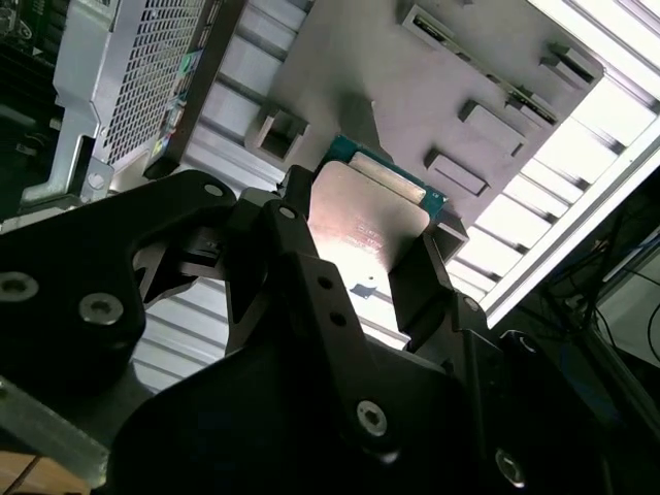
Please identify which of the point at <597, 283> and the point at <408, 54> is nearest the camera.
point at <408, 54>
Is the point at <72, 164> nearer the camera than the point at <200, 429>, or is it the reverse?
point at <200, 429>
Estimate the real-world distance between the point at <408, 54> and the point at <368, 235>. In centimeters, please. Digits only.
22.2
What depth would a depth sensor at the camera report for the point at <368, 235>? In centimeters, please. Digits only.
15.0
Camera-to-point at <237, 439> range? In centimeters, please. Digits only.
6.0
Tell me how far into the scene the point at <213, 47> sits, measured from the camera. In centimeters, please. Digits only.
30.3
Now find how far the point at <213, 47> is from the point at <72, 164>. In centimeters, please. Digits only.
14.9
